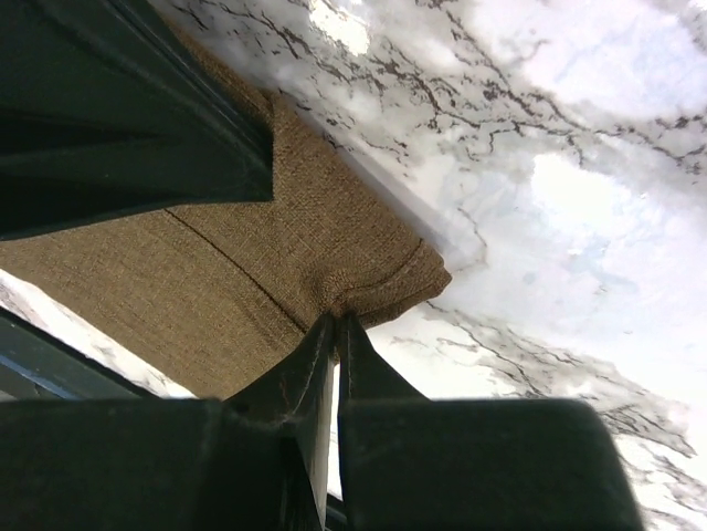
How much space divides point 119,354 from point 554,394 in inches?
9.50

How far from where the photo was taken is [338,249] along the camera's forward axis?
0.138 m

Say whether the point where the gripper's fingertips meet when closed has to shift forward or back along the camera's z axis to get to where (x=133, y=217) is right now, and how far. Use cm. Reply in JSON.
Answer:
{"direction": "forward", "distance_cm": 1.9}

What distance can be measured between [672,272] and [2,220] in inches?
6.97

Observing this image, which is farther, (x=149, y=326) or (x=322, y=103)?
(x=149, y=326)

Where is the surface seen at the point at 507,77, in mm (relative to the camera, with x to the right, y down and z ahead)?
(37, -47, 107)

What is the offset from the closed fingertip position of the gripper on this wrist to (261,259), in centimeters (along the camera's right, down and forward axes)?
(-2.9, -2.3, 0.9)

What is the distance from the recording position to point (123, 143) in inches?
3.89

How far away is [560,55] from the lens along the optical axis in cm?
10.0

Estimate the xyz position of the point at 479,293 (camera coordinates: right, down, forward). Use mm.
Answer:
(43, 9, 152)

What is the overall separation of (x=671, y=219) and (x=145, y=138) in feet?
0.449

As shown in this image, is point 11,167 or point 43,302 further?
point 43,302

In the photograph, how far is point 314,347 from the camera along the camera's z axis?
4.37 inches

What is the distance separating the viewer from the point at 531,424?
0.033 metres

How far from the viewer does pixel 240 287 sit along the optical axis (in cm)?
17.0

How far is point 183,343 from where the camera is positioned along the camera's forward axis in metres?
0.203

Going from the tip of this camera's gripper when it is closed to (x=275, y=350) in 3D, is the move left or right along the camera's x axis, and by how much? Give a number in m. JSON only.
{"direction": "left", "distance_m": 0.028}

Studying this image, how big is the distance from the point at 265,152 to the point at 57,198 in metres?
0.054

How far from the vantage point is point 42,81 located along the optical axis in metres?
0.084

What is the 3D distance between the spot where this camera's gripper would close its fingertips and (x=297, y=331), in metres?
0.028

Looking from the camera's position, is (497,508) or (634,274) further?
(634,274)

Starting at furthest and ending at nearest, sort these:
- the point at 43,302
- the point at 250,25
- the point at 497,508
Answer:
the point at 43,302 > the point at 250,25 > the point at 497,508

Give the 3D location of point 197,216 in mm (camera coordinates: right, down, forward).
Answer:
(-58, -19, 158)

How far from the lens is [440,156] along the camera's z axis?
0.408ft

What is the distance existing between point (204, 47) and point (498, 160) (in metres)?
0.090

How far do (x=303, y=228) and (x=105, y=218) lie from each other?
5.4 cm

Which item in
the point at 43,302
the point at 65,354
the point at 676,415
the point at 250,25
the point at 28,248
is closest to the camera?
the point at 250,25
